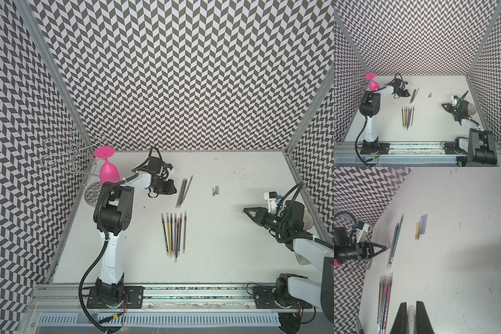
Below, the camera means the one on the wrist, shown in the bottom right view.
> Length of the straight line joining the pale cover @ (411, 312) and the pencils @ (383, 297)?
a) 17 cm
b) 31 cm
b
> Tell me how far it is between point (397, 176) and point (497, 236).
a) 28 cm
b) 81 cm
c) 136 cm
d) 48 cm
d
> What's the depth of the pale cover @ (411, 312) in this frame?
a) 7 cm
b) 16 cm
a
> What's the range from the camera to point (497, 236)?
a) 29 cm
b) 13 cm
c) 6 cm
b
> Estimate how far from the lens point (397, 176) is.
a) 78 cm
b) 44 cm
b
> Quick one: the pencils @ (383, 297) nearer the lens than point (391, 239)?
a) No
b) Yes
b
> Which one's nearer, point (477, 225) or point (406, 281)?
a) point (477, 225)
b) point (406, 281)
a
